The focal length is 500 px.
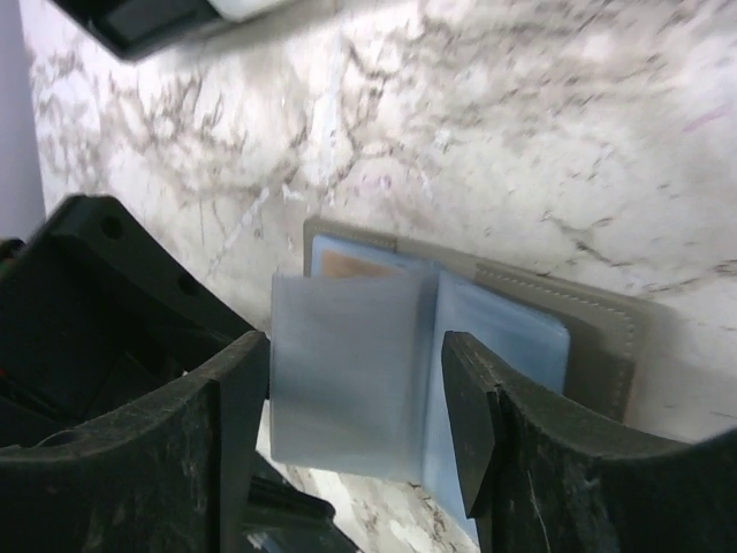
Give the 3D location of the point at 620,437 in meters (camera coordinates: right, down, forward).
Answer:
(0.036, 0.023, 0.071)

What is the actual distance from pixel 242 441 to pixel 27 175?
0.649m

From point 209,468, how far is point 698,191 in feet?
0.444

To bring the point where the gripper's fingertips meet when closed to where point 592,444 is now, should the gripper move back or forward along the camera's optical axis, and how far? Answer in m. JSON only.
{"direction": "back", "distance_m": 0.082}

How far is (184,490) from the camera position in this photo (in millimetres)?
86

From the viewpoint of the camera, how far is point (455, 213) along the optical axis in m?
0.184

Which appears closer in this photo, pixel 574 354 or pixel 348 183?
pixel 574 354

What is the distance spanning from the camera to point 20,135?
596 millimetres

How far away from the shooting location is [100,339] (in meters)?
0.179

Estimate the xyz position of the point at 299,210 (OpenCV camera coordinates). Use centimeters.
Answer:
(-3.4, -3.3, 25.0)

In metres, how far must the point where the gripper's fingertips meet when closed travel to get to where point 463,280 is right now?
0.051

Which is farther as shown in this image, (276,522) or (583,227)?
(276,522)

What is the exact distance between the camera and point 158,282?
0.574 ft

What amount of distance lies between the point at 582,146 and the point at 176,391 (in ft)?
0.420

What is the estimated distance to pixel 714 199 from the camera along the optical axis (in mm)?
126

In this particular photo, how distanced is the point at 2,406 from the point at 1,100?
59.1 cm

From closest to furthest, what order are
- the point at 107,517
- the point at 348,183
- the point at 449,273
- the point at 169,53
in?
the point at 107,517 → the point at 449,273 → the point at 348,183 → the point at 169,53

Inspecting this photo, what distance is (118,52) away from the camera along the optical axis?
0.286 metres

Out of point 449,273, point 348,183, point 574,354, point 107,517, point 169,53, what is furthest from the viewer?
point 169,53

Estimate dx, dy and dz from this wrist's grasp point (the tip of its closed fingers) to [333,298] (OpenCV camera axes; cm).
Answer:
(-0.9, -1.1, 2.7)

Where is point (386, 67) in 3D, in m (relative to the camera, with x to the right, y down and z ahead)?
(0.007, -0.082, 0.196)

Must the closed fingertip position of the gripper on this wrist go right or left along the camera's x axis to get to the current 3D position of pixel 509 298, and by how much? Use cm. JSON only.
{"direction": "right", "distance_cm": 5.3}

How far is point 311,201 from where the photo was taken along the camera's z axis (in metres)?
0.243

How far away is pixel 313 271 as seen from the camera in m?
0.248

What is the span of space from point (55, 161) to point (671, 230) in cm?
59.2

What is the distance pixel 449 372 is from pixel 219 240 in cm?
21.2
